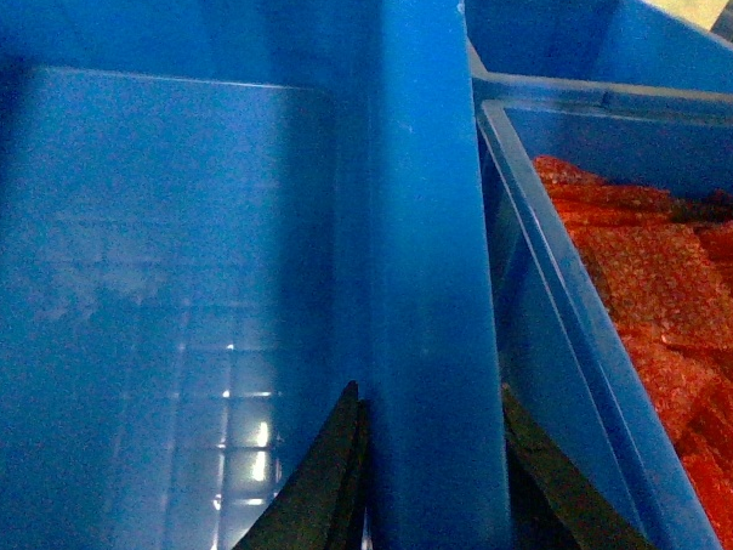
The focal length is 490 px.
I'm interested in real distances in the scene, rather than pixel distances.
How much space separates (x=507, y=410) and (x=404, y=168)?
0.146 ft

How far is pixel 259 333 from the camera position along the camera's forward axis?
0.227 metres

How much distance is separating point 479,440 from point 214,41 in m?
0.244

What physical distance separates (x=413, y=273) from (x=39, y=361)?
0.689ft

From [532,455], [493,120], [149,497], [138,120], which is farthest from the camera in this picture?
[493,120]

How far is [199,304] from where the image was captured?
0.228 metres

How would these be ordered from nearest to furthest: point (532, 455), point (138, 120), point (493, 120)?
1. point (532, 455)
2. point (138, 120)
3. point (493, 120)

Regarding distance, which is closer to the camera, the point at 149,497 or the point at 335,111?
the point at 149,497

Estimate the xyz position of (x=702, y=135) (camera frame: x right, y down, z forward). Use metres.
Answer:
(0.307, -0.128, 0.433)

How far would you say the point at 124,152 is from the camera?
0.857 feet

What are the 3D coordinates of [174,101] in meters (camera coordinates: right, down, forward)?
(-0.108, -0.098, 0.278)

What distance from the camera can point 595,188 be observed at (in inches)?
15.95

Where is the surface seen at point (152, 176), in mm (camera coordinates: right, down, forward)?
(-110, -51, 255)

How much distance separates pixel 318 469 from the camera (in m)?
0.071

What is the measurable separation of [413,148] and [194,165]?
20.2cm

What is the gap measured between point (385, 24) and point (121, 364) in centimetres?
18.4

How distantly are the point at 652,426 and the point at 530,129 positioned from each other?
29.9 cm

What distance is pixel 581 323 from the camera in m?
0.220

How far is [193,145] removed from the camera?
265mm

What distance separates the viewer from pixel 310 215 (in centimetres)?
26.0

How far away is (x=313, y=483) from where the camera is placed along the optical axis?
0.069m

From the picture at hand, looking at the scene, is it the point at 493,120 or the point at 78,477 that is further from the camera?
the point at 493,120

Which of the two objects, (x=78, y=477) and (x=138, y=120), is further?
(x=138, y=120)
